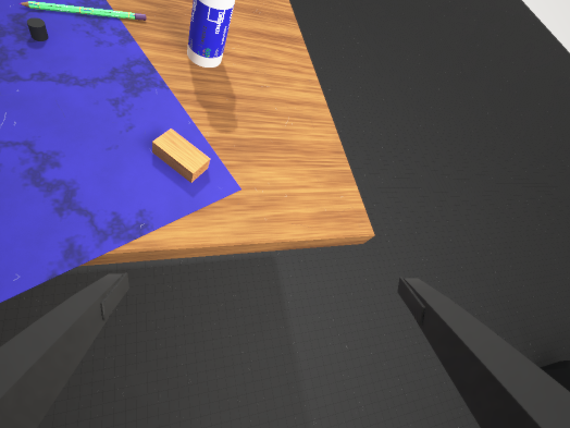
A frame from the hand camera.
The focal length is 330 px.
Operator: From the camera, how far is the block seen at x=181, y=155 (inches)? Just the number.
Robot: 12.6
Operator: How far does the pencil seen at x=83, y=10 lie from the point of view of this shot (inches)? Just the number.
Robot: 14.9
Operator: How much distance separates the camera from the point at x=185, y=225 (inches)? Just the number.
Robot: 12.1
